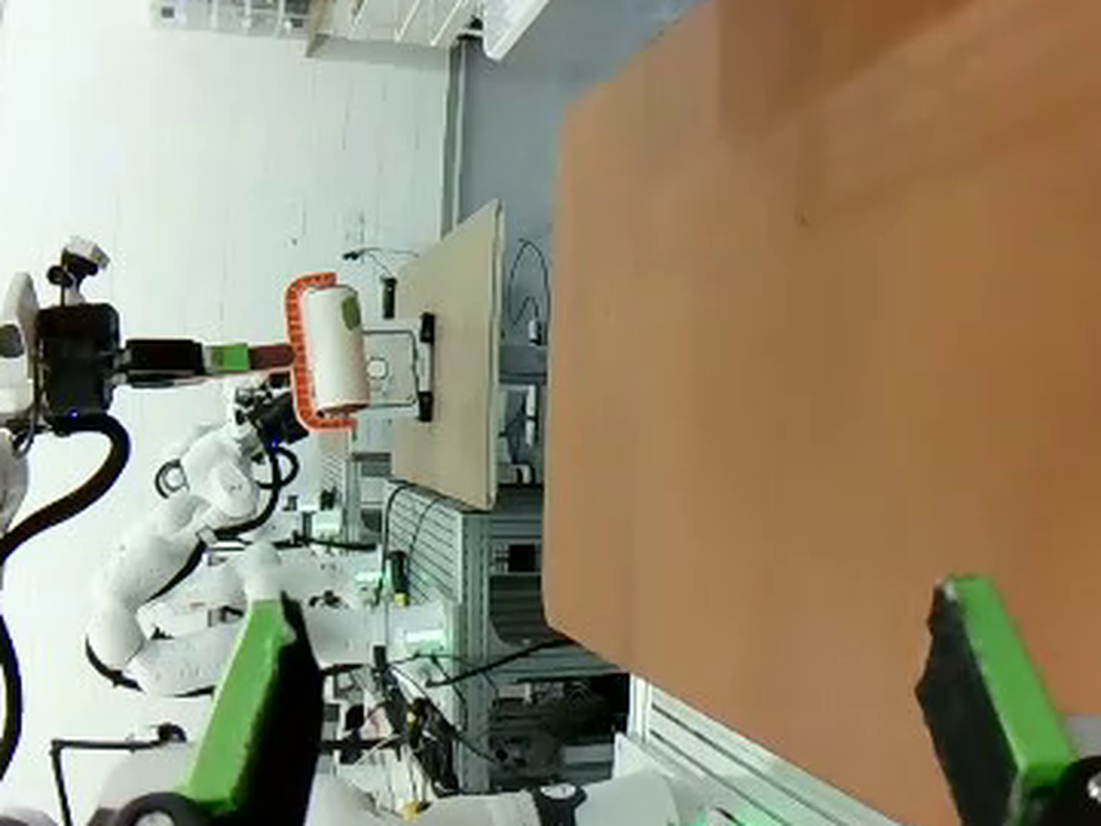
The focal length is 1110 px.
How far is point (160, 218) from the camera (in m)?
3.186
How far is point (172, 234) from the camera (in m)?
3.198
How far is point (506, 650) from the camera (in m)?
1.938
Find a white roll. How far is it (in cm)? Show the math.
Pixel: (328, 313)
Opposite edges: (329, 289), (340, 414)
Apparent size = sqrt((340 - 329)^2 + (414 - 289)^2) = 125 px
True size: about 10.5 cm
Depth = focal length * true size / apparent size = 1110 * 10.5 / 125 = 93.2 cm
